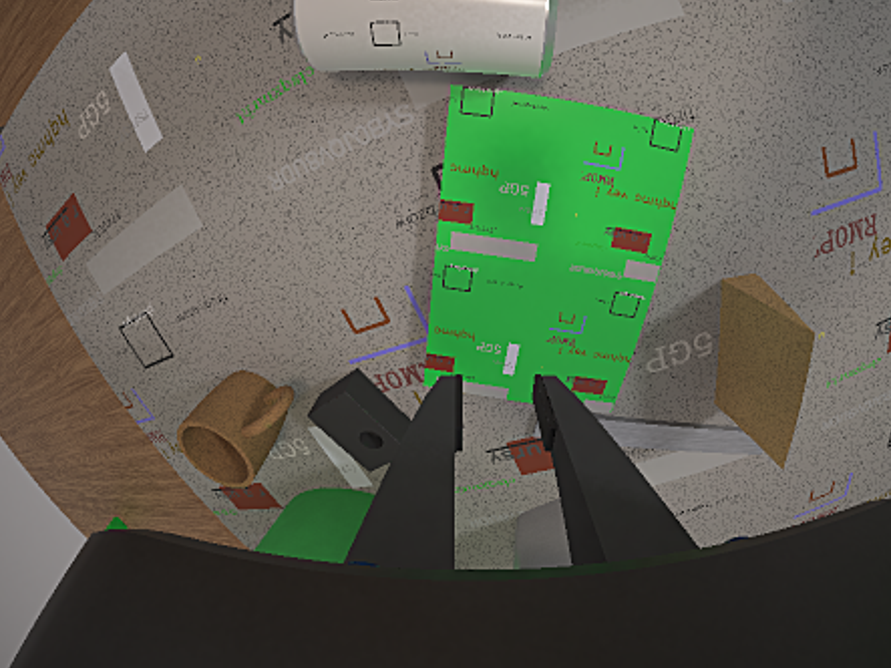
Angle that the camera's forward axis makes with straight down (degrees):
32
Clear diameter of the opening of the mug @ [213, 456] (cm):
6.3
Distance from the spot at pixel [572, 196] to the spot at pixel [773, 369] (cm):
16.6
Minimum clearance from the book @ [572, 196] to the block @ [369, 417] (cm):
4.1
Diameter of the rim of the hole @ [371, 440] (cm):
1.9
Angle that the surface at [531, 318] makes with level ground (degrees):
0
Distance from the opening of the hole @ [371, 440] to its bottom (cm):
1.5
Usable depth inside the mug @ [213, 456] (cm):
6.7
